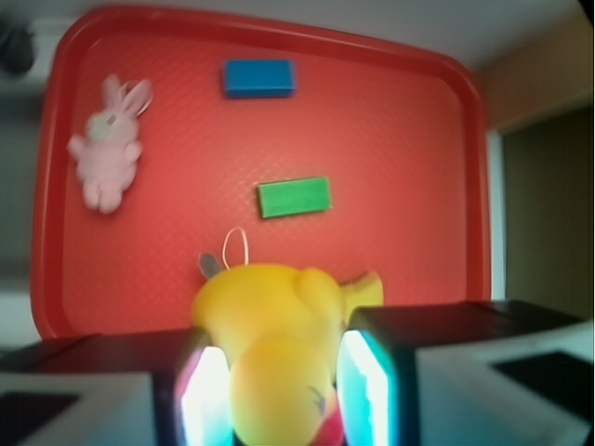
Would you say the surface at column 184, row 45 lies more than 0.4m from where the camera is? No
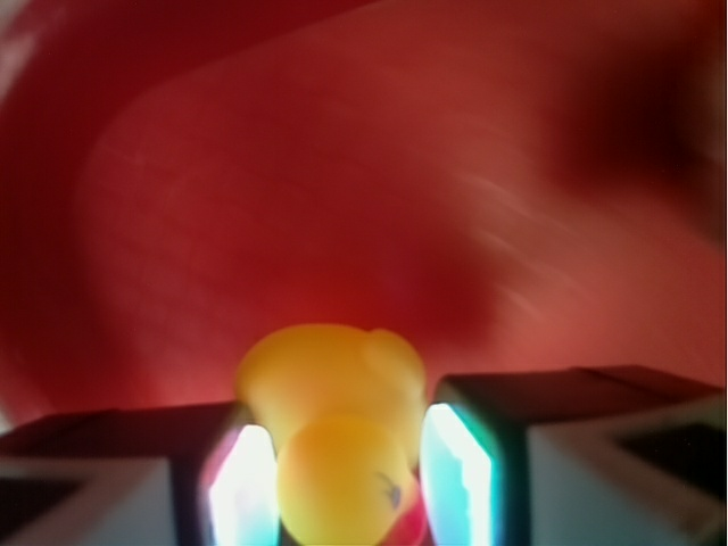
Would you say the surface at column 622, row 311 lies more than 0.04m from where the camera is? Yes
